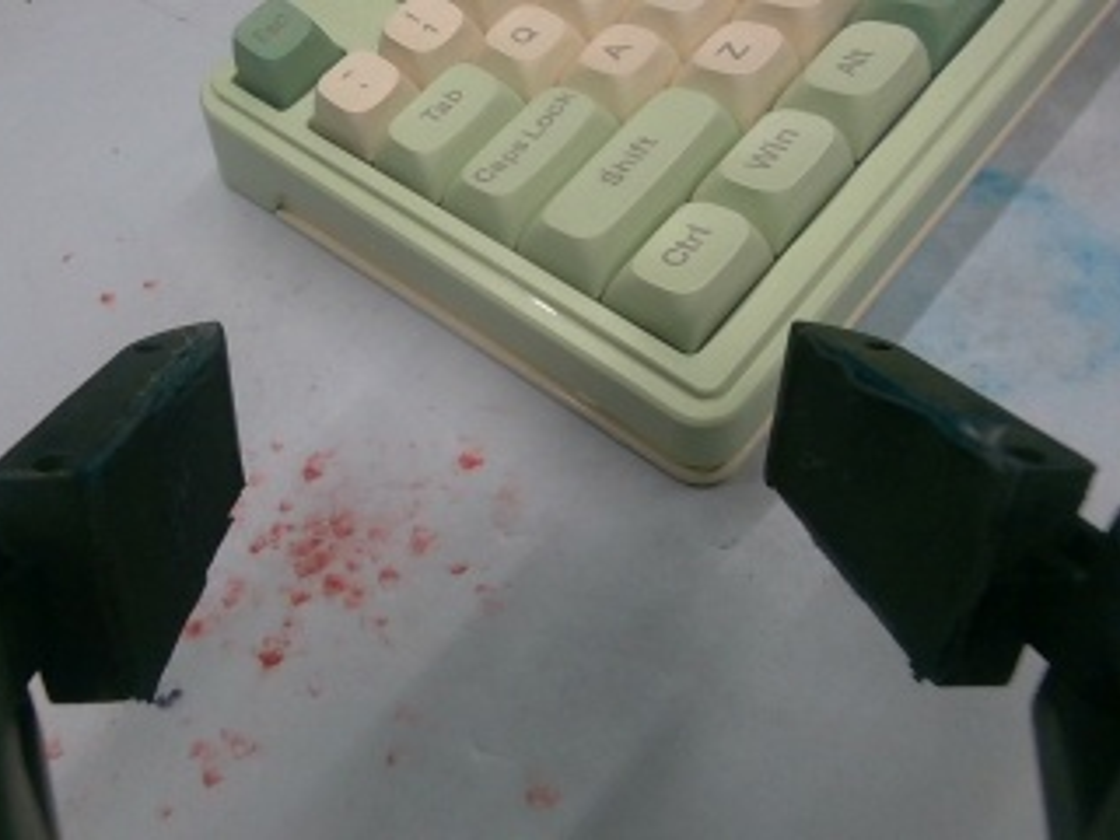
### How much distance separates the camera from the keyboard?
About 126 mm

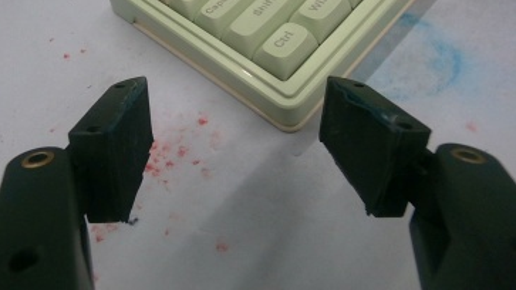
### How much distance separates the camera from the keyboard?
About 132 mm

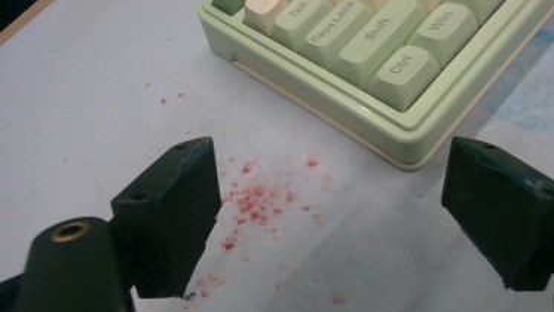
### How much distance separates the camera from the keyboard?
About 117 mm

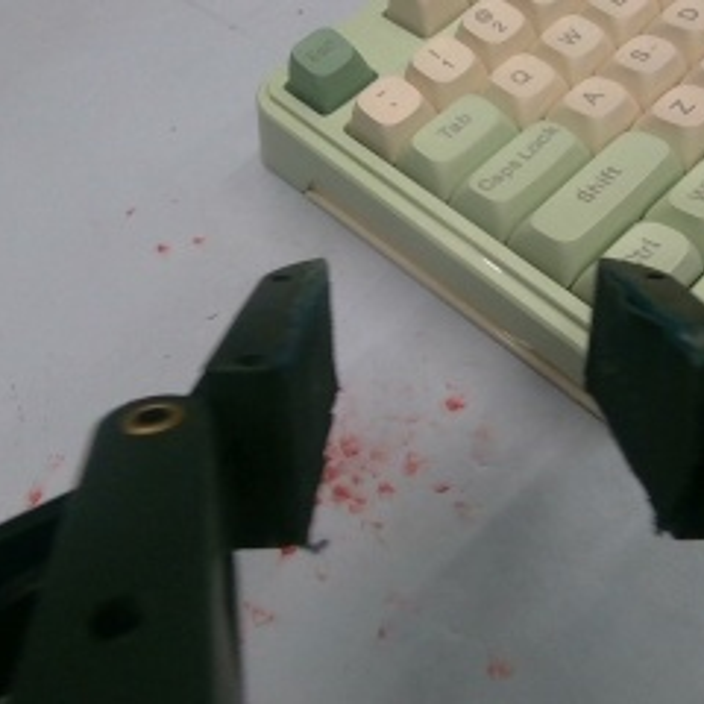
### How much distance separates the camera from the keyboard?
About 150 mm

